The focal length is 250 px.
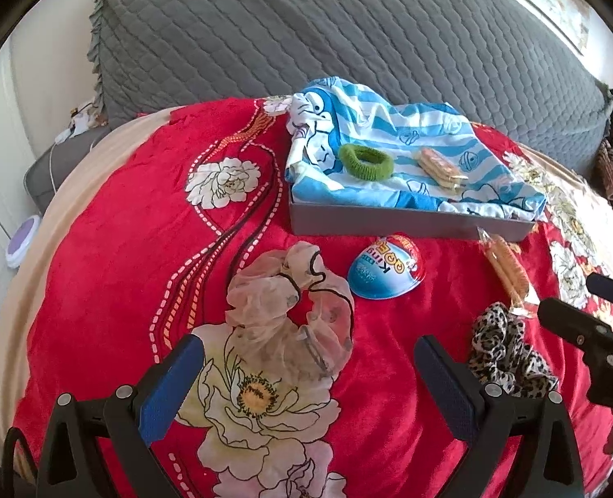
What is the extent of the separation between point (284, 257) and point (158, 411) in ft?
0.456

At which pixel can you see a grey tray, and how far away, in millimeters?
(397, 222), 228 millimeters

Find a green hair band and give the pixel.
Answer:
(366, 162)

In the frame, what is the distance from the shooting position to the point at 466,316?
180 millimetres

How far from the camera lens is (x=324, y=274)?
0.168m

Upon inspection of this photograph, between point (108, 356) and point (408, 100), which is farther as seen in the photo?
point (408, 100)

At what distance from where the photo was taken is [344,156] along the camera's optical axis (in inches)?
11.12

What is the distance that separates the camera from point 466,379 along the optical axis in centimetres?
6.5

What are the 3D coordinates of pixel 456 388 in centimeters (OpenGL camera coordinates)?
(5.0, -4.6, -6.4)

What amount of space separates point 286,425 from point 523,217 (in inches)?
12.36

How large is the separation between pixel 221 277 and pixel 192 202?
103 millimetres

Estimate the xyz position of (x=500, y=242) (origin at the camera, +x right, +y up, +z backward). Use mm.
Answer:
(195, 10, -201)

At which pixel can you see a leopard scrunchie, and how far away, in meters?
[506,355], 0.141 meters

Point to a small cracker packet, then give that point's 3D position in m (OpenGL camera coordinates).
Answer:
(440, 172), at (0.171, 0.101, -0.283)

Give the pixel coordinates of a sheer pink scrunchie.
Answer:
[290, 306]

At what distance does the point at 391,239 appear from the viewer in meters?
0.192

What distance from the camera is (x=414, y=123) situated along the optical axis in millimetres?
332

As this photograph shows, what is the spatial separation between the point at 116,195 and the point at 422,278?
0.339m

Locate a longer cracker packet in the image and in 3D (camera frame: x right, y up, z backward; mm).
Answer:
[508,269], at (187, -16, -180)

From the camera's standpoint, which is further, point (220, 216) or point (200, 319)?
point (220, 216)

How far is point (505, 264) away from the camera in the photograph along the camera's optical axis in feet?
0.605

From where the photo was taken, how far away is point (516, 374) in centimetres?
13.3
